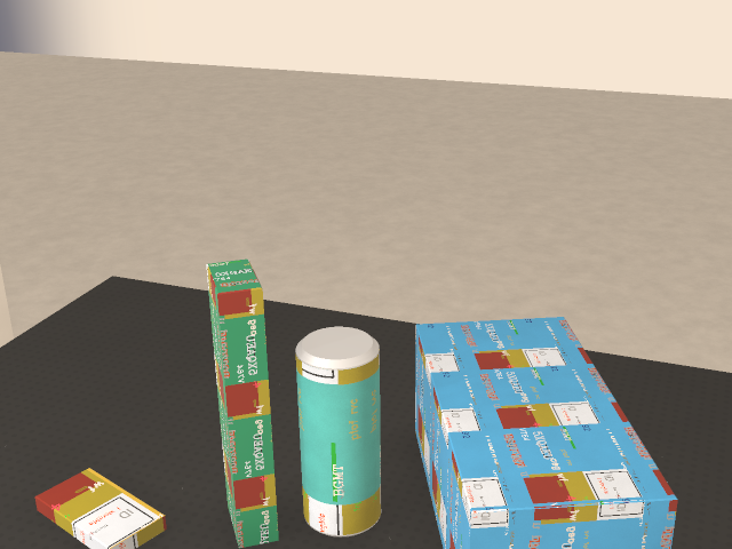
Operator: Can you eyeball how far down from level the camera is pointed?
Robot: 23 deg.
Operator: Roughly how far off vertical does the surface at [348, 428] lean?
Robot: 0 deg.
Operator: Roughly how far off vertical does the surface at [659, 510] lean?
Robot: 0 deg.
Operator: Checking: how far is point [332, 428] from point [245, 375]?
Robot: 0.065 m.
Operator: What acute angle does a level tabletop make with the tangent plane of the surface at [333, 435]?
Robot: 90 deg.
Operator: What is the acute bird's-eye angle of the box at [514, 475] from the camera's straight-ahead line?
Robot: 4 deg.
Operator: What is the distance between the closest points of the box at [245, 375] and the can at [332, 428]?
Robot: 0.021 m.
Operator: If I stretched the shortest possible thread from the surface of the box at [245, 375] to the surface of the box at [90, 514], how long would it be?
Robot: 0.043 m.
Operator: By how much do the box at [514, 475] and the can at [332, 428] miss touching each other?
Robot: 0.037 m.
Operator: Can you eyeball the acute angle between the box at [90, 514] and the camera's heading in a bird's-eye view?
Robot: 49 deg.
